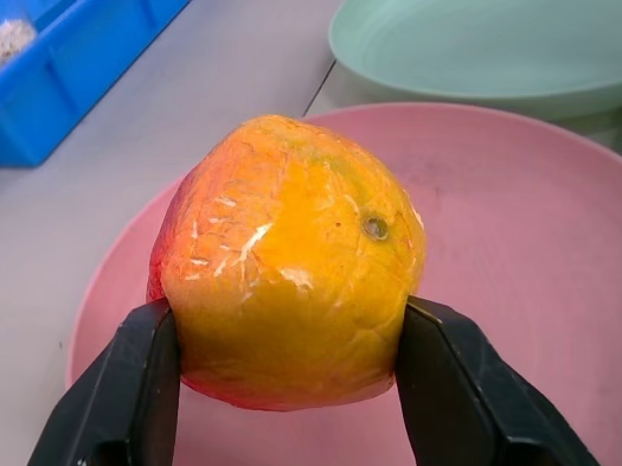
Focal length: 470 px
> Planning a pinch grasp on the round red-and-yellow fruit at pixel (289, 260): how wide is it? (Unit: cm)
5.1 centimetres
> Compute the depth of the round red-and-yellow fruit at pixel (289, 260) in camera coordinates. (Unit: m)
0.080 metres
